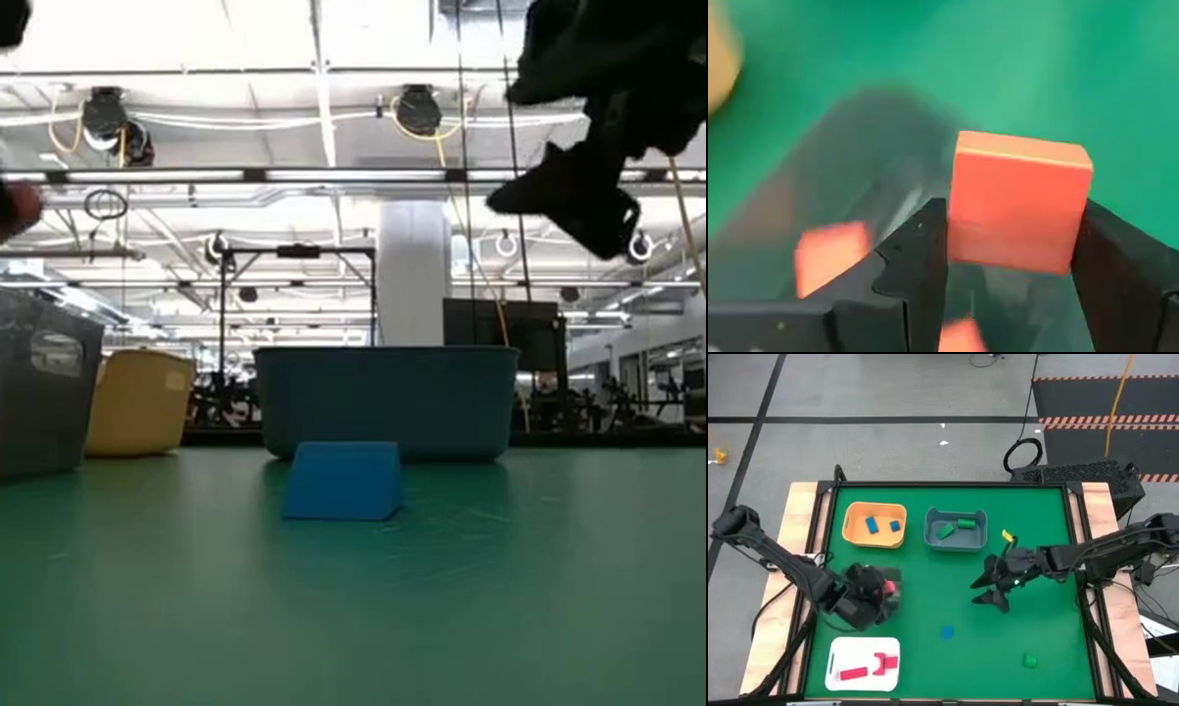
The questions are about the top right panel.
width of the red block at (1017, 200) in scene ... 3.0 cm
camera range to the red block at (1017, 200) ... 9.0 cm
